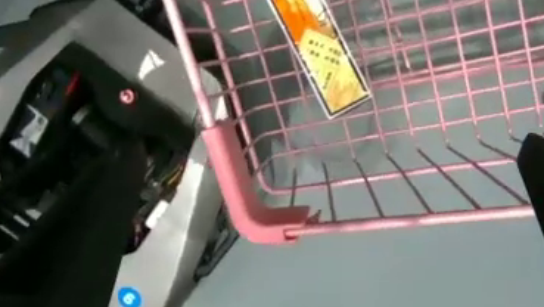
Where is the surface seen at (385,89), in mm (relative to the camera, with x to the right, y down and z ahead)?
(219, -124, 958)

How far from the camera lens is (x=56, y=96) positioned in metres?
0.894

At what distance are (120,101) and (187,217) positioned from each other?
242 mm

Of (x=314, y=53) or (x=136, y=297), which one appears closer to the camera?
(x=314, y=53)

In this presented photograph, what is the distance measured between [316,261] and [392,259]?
17.6 cm

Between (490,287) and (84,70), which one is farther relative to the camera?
(490,287)

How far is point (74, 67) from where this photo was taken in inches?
33.28

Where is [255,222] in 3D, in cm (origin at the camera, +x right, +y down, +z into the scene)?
(-1.1, 4.4, 30.2)

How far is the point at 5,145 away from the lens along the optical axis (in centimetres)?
94.8

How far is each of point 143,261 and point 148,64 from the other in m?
0.380

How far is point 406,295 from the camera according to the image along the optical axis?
1104mm

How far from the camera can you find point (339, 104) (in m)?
0.391

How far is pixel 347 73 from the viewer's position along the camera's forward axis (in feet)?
1.282

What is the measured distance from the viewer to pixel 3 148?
0.947 meters

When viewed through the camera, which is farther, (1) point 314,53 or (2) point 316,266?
(2) point 316,266

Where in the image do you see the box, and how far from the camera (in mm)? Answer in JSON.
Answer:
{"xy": [298, 11], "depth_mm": 374}

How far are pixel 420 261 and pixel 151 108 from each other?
0.667 metres

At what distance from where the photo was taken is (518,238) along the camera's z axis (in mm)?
1008
